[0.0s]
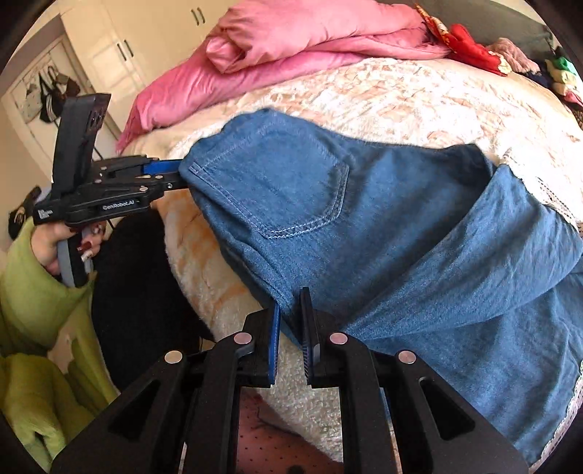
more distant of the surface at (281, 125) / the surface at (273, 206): surface at (281, 125)
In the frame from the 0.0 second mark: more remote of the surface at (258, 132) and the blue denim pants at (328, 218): surface at (258, 132)
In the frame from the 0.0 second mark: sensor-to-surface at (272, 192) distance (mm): 167
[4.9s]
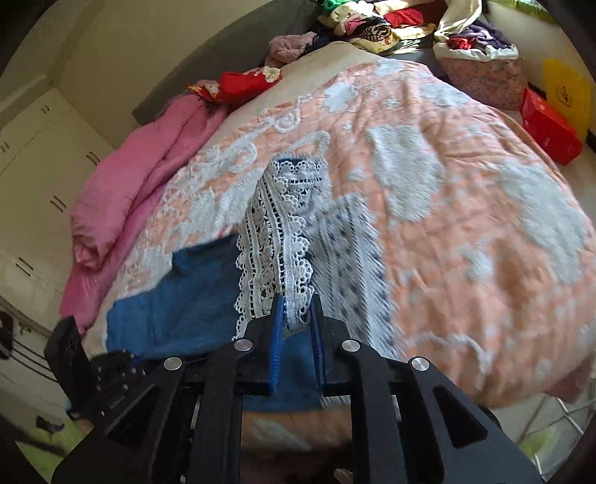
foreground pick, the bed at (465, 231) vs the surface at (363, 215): bed at (465, 231)
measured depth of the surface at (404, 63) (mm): 420
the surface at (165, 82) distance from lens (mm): 1553
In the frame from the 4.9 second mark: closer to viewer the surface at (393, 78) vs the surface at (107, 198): surface at (393, 78)
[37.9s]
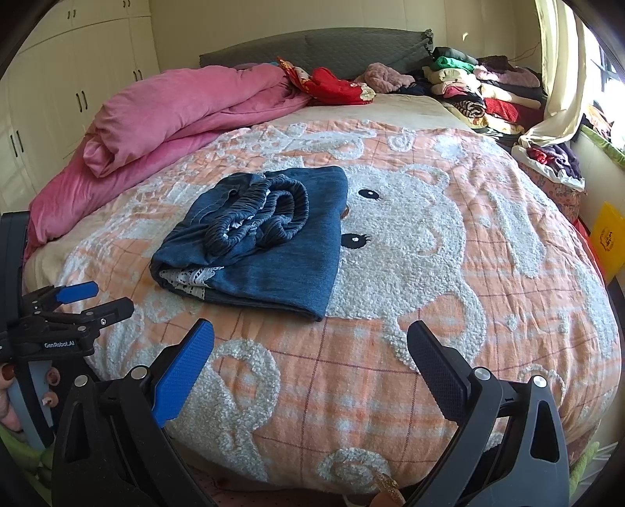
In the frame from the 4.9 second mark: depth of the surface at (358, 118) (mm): 341
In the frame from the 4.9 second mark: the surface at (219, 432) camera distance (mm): 38
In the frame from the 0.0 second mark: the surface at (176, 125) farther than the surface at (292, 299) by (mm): 387
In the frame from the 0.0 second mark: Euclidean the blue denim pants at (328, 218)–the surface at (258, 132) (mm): 105
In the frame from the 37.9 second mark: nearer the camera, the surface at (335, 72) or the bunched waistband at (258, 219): bunched waistband at (258, 219)
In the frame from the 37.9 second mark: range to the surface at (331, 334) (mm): 190
